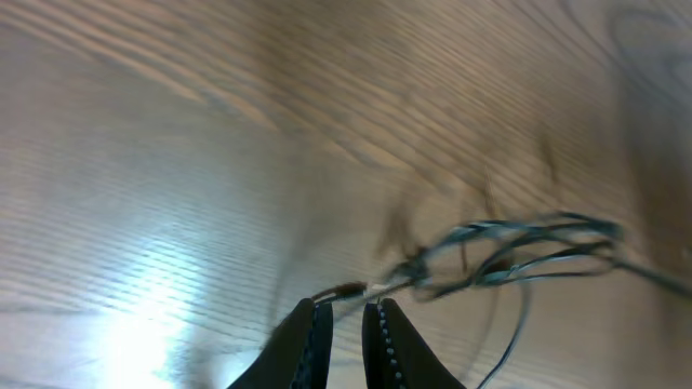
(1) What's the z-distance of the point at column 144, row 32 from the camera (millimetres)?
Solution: That's 254 mm.
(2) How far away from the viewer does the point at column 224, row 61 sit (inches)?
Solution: Estimated at 10.7 in.
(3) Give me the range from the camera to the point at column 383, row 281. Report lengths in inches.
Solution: The depth is 13.4 in.
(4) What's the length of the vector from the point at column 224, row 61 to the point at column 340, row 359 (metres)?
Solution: About 0.286 m.
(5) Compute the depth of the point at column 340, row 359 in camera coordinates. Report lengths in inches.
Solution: About 13.3 in from the camera.
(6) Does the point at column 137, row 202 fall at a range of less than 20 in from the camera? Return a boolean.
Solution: True
